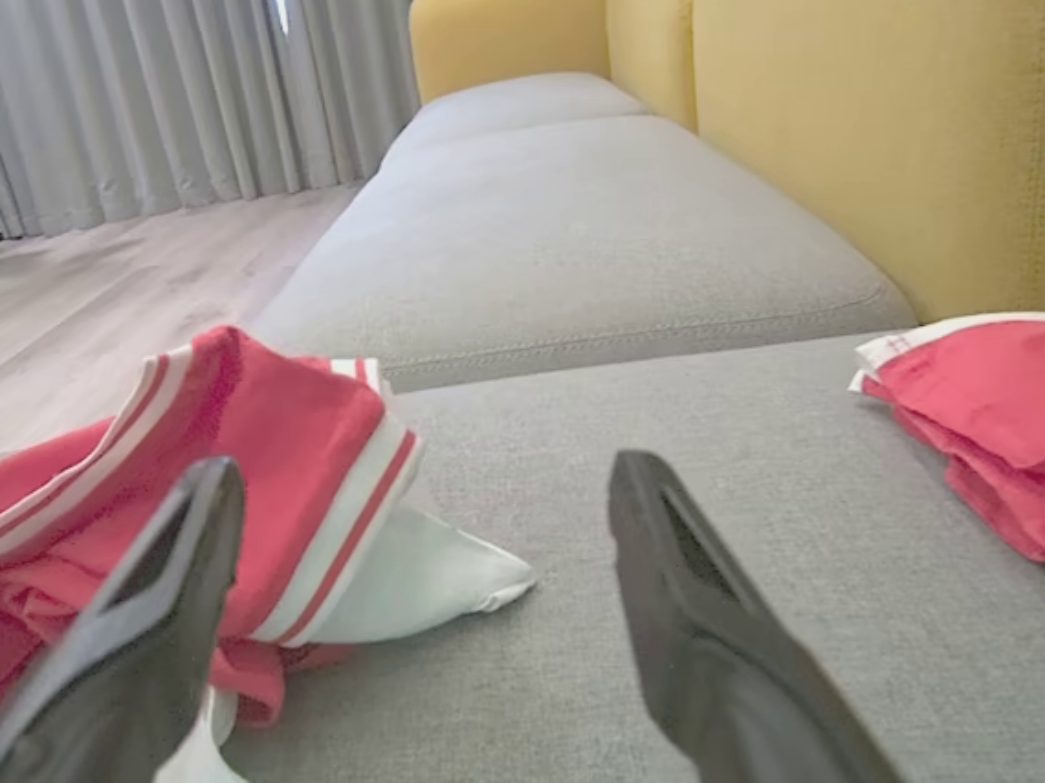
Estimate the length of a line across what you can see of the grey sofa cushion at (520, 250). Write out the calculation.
Actual span ≈ 50.0 cm
Endpoints: (288, 281), (808, 214)
Span in the image = sqrt((808 - 288)^2 + (281 - 214)^2) = 524 px
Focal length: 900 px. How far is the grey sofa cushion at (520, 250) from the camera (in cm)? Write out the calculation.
Distance = focal length * actual span / span in the image = 900 * 50.0 / 524 = 85.9 cm
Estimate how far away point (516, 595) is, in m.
0.304
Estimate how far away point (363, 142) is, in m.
3.767
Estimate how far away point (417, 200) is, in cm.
113.2
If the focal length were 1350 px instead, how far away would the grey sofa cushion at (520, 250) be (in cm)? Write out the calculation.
Distance = focal length * actual span / span in the image = 1350 * 50.0 / 524 = 128.8 cm
